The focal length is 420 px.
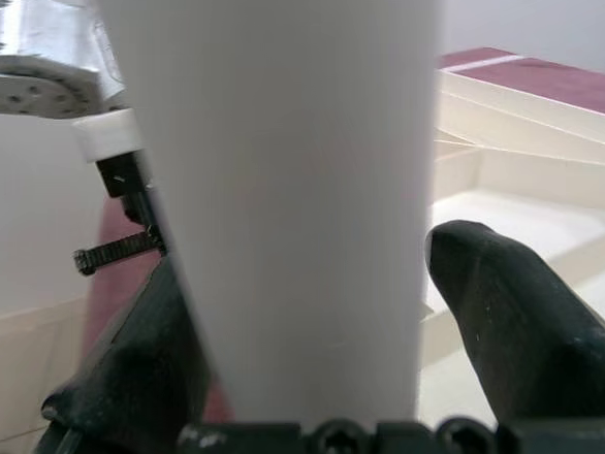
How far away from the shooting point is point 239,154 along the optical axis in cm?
5.2

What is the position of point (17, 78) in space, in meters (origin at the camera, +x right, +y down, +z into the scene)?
(-0.133, -0.069, 0.193)

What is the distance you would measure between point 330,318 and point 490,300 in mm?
31

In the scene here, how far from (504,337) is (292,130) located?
1.96 inches

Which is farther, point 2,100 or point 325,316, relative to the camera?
point 2,100

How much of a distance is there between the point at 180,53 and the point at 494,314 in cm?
6.4

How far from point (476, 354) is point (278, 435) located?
44mm

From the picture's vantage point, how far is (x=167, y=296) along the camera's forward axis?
0.229 ft

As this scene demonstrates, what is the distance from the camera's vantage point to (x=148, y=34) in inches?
1.87

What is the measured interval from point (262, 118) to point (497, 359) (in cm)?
5.6

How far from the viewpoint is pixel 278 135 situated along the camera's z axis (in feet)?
0.162

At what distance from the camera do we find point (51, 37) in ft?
0.642

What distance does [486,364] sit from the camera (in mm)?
75

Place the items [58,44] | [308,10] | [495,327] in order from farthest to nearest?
[58,44]
[495,327]
[308,10]

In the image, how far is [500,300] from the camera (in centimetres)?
7.1

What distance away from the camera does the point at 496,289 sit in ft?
0.238

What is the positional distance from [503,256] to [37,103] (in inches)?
8.96

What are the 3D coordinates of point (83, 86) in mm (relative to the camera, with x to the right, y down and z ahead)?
(-108, -69, 203)

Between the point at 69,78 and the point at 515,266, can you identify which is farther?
the point at 69,78

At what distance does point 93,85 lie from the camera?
20.4 cm

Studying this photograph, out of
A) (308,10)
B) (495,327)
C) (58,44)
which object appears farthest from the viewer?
(58,44)

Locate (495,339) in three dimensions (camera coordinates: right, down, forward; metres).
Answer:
(0.033, 0.019, 0.072)

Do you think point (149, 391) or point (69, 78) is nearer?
point (149, 391)
